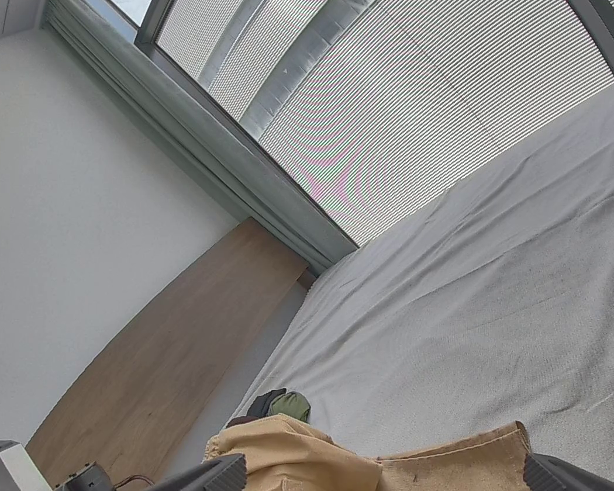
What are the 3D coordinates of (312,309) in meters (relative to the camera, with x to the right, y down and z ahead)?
(0.018, 0.243, 1.161)

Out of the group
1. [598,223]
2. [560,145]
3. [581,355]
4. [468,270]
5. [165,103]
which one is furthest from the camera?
[165,103]

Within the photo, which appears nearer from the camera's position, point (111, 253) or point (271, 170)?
point (111, 253)

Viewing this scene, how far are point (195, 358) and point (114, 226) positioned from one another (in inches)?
26.05

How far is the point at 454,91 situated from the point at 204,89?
118.3 centimetres

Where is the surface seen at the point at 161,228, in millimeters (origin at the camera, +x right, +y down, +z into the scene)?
(-654, -91, 1367)

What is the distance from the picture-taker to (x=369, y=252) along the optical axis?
1185 mm

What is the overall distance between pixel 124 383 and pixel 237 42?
1.426 meters

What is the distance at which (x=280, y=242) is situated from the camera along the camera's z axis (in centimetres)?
158.5

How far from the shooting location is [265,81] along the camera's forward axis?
1346 mm

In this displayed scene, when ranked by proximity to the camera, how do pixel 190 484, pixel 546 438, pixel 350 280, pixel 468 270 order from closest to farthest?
pixel 190 484
pixel 546 438
pixel 468 270
pixel 350 280

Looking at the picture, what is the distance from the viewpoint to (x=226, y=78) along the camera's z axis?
1.429 metres

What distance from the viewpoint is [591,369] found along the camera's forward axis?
0.176 meters

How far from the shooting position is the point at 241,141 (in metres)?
1.441

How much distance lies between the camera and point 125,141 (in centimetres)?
150.2

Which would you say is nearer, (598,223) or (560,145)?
(598,223)

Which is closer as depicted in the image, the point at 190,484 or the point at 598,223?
the point at 190,484

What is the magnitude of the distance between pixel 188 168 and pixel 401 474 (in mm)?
1629

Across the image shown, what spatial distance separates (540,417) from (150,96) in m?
1.810

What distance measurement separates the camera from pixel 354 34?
1.082 m

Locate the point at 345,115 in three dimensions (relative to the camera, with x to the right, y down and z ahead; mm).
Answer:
(141, -546, 1252)

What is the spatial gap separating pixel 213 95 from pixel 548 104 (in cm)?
148.2

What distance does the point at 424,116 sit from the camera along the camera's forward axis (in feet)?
3.614
